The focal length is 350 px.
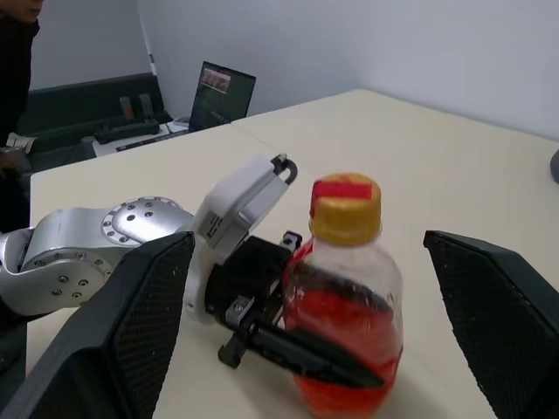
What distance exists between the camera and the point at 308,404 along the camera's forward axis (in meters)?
0.22

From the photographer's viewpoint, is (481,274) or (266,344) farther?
(266,344)

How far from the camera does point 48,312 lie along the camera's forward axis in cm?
23.0

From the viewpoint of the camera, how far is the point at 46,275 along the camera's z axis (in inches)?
8.44

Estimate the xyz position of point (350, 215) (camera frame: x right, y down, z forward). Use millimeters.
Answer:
(29, 3, 134)

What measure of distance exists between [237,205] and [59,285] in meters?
0.14

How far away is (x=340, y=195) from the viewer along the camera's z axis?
13.8 centimetres

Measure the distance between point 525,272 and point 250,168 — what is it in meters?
0.13

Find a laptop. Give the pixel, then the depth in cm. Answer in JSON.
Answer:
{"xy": [223, 92], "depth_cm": 102.0}

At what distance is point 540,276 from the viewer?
0.229ft

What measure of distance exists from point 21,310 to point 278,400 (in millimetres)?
183

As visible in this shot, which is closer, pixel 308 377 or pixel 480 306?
pixel 480 306

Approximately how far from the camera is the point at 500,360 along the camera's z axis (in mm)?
69

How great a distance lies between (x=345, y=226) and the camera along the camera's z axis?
0.14 meters

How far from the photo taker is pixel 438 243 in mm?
95

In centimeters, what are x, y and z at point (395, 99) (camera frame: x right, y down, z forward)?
(28.7, -25.9, 82.0)

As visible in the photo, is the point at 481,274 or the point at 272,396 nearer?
the point at 481,274

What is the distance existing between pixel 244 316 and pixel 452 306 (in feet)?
0.41
